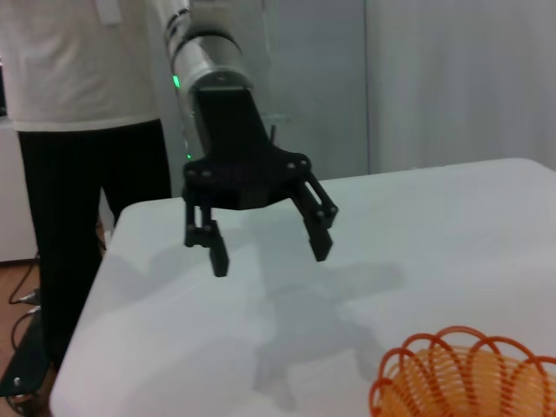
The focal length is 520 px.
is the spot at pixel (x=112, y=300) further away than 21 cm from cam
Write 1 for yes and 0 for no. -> 1
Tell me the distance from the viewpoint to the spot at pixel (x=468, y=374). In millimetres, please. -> 320 mm, roughly.
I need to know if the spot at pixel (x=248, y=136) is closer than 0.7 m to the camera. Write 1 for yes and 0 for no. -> 1
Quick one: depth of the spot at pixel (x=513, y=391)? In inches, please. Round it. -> I'd say 12 in.
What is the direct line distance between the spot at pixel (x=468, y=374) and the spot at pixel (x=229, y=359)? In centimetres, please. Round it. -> Just about 18 cm.
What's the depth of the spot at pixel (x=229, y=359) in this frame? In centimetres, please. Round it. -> It's about 42 cm away.
